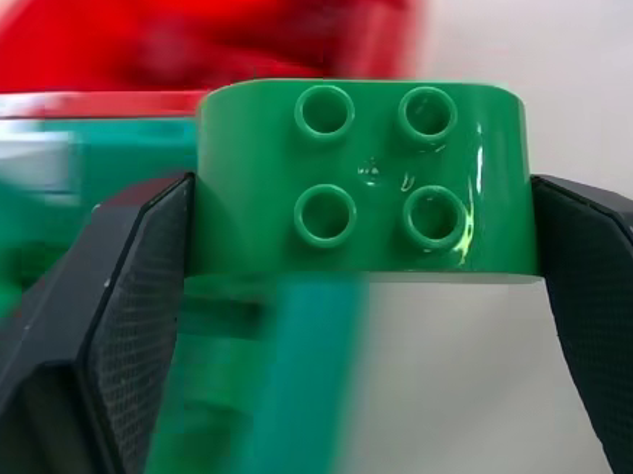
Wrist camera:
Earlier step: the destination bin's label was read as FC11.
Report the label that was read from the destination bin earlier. FC11
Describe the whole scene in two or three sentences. A glossy green toy brick with four hollow round studs is held between two dark, textured gripper fingers. Behind it, out of focus, are red, green and teal objects on the left and a plain pale surface on the right.
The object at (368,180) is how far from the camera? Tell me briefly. Roughly 0.091 metres.
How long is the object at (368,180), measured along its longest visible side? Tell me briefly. It comes to about 0.056 metres.
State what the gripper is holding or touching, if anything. The gripper is holding a green toy brick with rounded ends.
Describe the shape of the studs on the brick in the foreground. Round, hollow cylinders
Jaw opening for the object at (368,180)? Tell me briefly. Roughly 0.031 metres.
